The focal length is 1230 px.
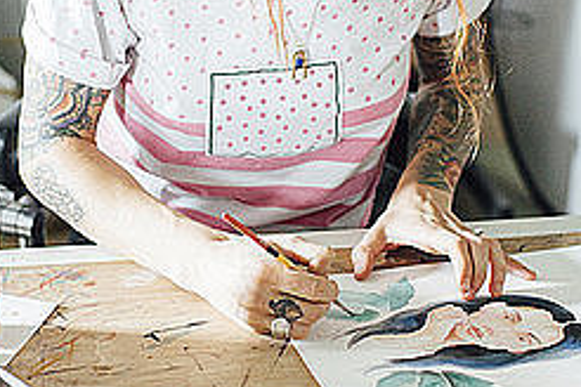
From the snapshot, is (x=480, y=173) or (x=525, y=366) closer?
(x=525, y=366)

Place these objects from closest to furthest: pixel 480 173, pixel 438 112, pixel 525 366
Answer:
pixel 525 366, pixel 438 112, pixel 480 173

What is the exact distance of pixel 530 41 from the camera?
2041 millimetres

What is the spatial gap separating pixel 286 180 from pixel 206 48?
0.19m

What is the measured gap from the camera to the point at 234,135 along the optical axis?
4.37 feet

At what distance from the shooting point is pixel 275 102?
4.34 feet

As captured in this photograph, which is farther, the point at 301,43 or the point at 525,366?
the point at 301,43

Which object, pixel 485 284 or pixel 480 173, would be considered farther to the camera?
pixel 480 173

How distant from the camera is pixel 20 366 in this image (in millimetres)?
989

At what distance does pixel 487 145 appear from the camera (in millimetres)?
2739

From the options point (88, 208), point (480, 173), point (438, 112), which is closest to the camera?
point (88, 208)

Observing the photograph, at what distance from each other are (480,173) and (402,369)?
80cm

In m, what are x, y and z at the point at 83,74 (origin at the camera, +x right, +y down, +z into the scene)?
(-0.21, -0.12, 1.24)

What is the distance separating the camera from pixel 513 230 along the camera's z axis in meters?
1.25

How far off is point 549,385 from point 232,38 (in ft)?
1.68

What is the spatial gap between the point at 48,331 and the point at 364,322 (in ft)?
0.89

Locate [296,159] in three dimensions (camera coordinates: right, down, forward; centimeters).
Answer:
(1, -4, 137)

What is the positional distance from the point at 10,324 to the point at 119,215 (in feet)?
0.58

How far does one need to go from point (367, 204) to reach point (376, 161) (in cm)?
5

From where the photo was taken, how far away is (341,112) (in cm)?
136

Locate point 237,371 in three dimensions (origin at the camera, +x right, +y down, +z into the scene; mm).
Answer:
(-43, 144, 994)

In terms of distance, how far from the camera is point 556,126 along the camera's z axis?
6.44 ft

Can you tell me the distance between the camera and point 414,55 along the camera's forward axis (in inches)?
60.0
